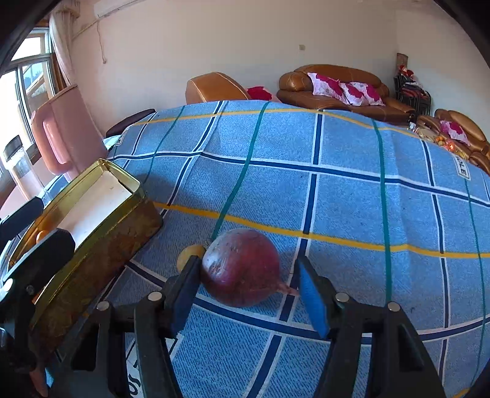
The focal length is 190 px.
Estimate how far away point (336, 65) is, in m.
1.961
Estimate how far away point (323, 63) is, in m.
1.946
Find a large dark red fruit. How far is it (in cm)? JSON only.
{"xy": [240, 264], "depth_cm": 9.8}
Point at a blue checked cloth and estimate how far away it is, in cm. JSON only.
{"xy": [390, 217], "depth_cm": 14.3}
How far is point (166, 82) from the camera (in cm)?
171.4
